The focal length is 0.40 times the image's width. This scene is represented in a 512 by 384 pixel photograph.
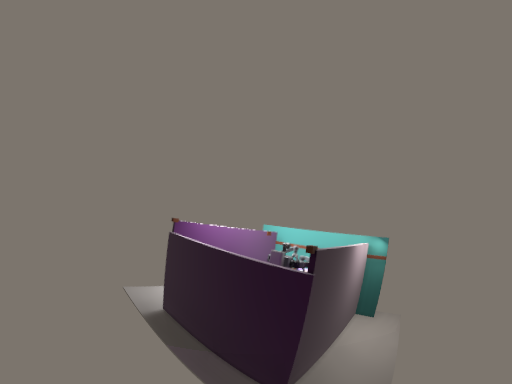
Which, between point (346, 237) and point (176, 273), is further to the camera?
point (346, 237)

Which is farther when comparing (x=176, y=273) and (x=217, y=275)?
(x=176, y=273)

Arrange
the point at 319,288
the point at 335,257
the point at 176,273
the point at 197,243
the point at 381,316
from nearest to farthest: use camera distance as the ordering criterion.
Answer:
the point at 319,288
the point at 335,257
the point at 197,243
the point at 176,273
the point at 381,316

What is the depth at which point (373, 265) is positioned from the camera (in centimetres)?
352.6

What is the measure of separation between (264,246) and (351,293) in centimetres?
240.5

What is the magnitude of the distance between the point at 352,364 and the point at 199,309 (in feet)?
6.939

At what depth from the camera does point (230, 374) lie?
1581 mm

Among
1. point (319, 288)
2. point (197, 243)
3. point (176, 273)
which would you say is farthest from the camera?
point (176, 273)

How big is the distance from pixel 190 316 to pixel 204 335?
0.355m

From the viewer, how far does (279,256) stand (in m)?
2.784

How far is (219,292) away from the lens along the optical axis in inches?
82.13

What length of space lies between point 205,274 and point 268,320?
3.256 ft

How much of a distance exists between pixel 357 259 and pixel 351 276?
1.153 ft

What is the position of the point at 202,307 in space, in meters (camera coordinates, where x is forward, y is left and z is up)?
(2.218, 0.661, -1.427)

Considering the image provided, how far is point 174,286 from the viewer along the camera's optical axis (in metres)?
2.691

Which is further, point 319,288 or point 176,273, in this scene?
point 176,273

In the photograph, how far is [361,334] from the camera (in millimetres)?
2558

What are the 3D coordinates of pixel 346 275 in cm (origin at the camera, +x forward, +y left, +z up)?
(240.1, -119.9, -110.6)

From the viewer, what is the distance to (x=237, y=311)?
6.147 ft

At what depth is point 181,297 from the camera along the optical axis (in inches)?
99.73

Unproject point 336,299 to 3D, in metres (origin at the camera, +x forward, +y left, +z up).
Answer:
(2.147, -0.980, -1.308)

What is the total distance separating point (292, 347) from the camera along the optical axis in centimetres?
141.4

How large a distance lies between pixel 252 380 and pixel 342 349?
1450mm
